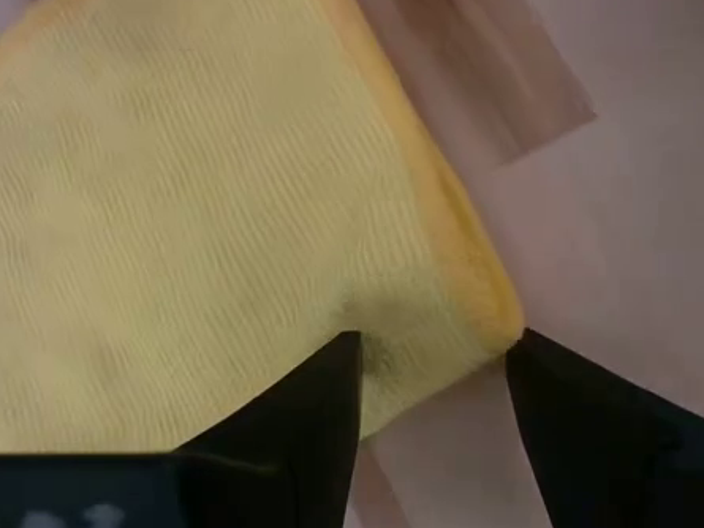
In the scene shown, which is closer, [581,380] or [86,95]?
[581,380]

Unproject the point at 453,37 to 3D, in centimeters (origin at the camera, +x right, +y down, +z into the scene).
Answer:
(2.4, -5.5, 12.2)

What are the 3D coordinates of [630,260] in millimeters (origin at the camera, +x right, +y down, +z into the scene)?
(59, -1, 105)

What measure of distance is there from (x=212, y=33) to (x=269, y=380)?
0.306 ft

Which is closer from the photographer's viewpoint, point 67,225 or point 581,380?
point 581,380

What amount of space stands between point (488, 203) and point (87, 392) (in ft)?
0.37

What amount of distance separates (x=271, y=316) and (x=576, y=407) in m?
0.08

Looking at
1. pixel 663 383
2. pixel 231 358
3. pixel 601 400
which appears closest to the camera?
pixel 601 400

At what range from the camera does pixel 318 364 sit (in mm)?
87

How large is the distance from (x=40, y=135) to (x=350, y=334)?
0.380 ft

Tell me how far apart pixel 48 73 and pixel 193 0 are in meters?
0.05

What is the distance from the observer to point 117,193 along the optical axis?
0.14 m

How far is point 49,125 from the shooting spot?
0.15m

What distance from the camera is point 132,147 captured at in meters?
0.14

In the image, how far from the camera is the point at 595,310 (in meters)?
0.11

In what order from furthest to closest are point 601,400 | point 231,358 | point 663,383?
1. point 231,358
2. point 663,383
3. point 601,400

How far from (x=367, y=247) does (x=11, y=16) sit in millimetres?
139

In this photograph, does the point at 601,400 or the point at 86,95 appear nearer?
the point at 601,400

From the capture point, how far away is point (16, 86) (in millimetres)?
160

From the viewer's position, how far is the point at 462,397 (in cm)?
11.3

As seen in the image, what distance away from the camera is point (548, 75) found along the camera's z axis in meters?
0.11

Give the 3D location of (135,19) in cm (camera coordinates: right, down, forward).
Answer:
(-6.2, -7.0, 14.9)

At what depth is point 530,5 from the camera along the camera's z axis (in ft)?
0.38
